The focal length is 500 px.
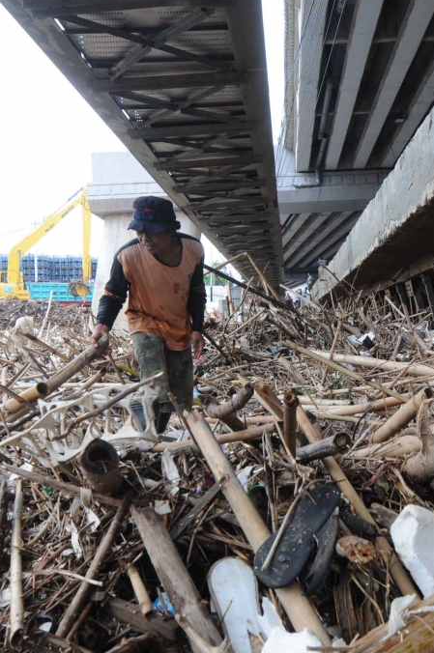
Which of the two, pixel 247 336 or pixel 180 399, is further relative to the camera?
pixel 247 336

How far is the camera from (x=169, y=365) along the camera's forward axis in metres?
4.49

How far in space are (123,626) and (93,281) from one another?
24.6 m

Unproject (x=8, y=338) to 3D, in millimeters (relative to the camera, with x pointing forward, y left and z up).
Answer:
(5542, 2317, -133)

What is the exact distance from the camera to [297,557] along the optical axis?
1.89m

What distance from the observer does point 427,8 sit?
766 cm

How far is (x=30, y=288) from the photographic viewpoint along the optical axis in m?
25.3

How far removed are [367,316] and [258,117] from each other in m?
3.38

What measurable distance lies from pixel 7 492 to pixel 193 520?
1.15m

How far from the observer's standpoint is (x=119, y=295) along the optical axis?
424 centimetres

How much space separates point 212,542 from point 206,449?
0.41m

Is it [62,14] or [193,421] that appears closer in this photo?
[193,421]

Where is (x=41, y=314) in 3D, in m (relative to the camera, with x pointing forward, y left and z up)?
(14.56, 5.13, 0.36)

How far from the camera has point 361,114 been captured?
38.6ft

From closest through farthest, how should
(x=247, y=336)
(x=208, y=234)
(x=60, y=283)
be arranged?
(x=247, y=336) < (x=208, y=234) < (x=60, y=283)

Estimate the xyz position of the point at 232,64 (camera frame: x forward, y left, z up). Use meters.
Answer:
(6.01, -0.19, 3.18)

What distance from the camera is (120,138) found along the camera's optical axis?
26.3ft

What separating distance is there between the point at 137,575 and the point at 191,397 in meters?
2.63

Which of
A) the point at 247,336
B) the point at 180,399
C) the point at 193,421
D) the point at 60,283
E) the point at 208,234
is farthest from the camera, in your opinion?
the point at 60,283

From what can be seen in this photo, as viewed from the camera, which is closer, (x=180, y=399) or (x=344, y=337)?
(x=180, y=399)

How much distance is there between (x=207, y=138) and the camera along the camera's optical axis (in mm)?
8430

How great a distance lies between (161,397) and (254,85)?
4.49 m

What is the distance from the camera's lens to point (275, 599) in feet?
6.34
